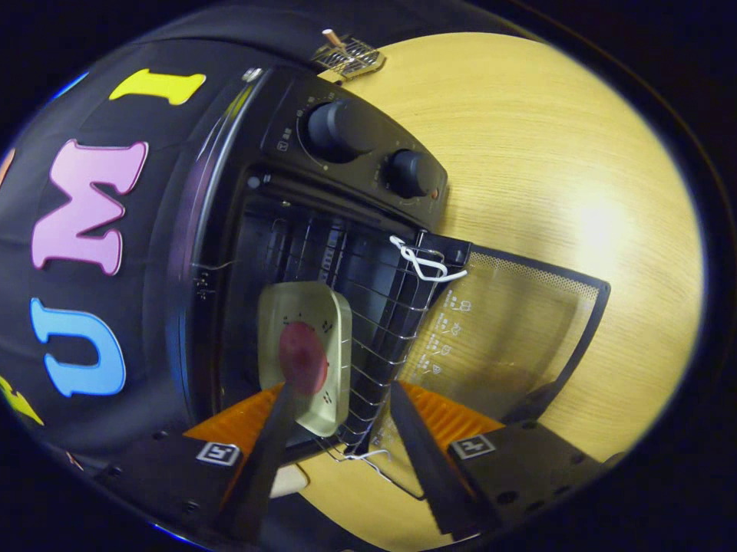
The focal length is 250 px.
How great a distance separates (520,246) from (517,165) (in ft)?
0.27

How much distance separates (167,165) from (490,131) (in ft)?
1.96

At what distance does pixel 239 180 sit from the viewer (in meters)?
0.08

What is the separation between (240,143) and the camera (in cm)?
7.7

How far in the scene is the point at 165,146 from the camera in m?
0.35

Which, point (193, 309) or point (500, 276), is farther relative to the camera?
point (500, 276)

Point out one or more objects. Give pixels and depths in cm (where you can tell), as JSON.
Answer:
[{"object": "white cord", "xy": [425, 266]}, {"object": "toaster oven", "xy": [298, 254]}, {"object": "pale wooden table", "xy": [568, 191]}, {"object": "small cream tray", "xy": [334, 401], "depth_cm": 17.4}, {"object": "wire rack", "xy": [387, 338]}]

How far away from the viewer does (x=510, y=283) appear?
173mm

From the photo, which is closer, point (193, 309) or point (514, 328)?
point (193, 309)

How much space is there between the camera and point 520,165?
16.9 centimetres

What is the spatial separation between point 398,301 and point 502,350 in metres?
0.10

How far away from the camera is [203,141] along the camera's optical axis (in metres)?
0.42

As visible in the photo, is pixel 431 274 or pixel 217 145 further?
pixel 431 274

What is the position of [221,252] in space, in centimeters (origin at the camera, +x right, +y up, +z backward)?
(-5.9, 1.2, -8.9)

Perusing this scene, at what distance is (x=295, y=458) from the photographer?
18.5 centimetres

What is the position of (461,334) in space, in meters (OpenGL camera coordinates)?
(0.079, -0.055, -0.195)

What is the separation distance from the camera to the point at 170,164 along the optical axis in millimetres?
373

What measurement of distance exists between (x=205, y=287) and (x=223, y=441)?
0.246ft
